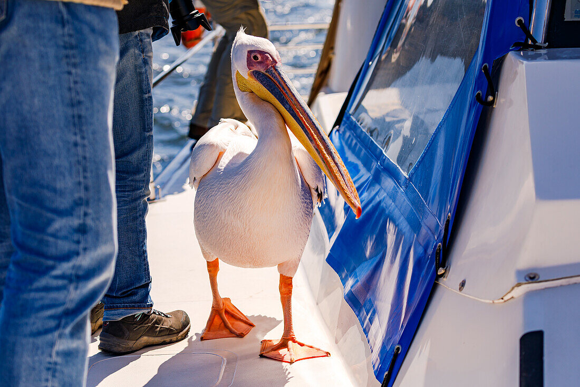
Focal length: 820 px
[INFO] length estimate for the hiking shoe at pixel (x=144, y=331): 0.9 feet.
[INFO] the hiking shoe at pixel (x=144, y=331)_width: 0.3 feet.
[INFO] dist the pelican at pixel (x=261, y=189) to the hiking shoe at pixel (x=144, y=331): 1.9 feet.
